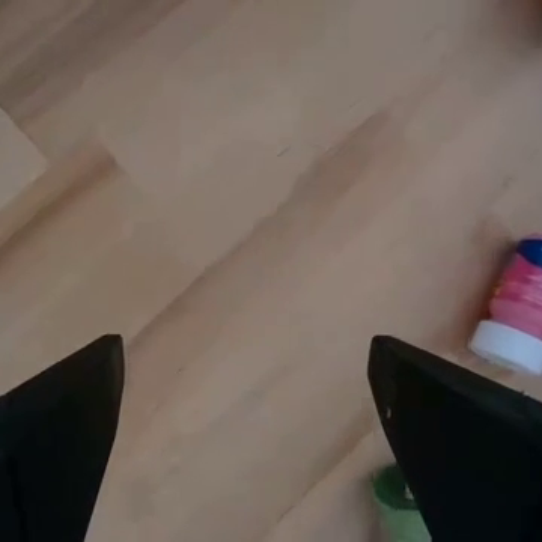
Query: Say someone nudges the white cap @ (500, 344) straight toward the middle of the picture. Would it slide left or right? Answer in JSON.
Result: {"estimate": "left"}
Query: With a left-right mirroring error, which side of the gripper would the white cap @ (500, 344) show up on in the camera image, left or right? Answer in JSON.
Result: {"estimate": "left"}
